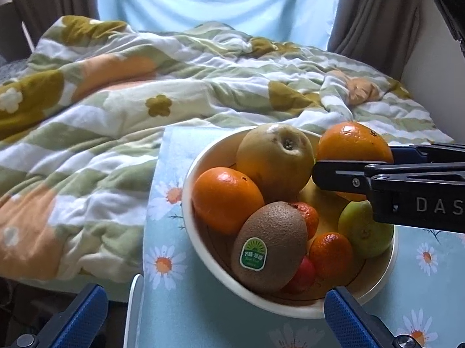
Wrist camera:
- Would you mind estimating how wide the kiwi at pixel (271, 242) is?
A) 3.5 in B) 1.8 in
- B) 1.8 in
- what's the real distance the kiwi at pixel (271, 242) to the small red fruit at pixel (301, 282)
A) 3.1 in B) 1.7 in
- B) 1.7 in
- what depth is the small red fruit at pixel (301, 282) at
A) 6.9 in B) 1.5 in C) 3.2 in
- A) 6.9 in
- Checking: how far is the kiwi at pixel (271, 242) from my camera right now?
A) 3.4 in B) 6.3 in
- B) 6.3 in
